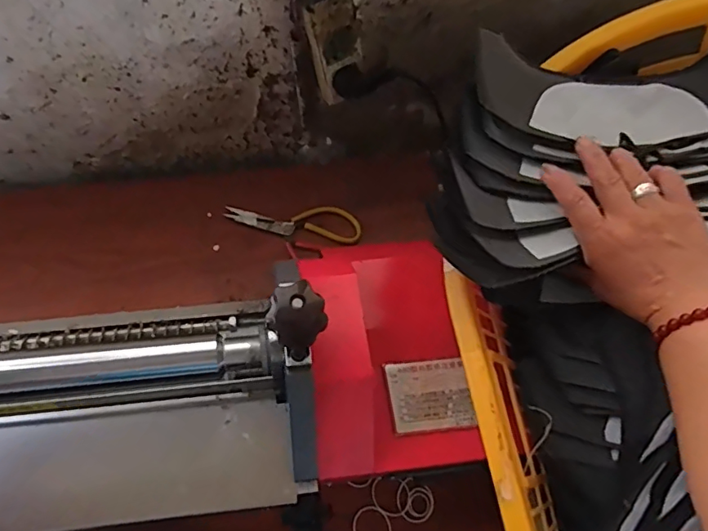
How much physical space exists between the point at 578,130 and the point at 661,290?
0.158 metres

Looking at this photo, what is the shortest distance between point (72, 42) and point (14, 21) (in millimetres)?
59

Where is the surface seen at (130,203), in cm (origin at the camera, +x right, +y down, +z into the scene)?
(-33.6, -9.1, 74.9)

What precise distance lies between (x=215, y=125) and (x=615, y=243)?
0.554 meters

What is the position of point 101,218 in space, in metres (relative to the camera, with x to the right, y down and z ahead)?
(-0.374, -0.068, 0.736)

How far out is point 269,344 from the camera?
451mm

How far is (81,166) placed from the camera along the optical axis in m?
0.761

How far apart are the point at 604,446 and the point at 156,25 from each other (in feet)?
2.070

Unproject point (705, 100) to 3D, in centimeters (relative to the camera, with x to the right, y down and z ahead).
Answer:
(31.5, -14.8, 51.2)

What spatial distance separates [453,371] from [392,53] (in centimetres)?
42.7

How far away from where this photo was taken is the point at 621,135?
49.2 cm

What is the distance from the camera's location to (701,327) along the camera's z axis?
38.0 centimetres

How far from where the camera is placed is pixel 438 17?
671 mm

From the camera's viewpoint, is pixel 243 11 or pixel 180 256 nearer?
pixel 243 11

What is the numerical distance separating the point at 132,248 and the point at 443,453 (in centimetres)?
51.2

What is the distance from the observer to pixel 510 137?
0.474m

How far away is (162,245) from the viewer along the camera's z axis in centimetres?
73.1

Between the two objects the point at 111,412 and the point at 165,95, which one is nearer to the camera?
the point at 111,412

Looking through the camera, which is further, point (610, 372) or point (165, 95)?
point (165, 95)

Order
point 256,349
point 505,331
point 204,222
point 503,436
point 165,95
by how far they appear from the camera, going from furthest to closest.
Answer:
point 204,222, point 165,95, point 505,331, point 256,349, point 503,436

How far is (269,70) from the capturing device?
680 mm

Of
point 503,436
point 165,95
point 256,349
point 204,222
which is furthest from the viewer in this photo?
point 204,222

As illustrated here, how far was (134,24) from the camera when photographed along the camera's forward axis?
0.574m
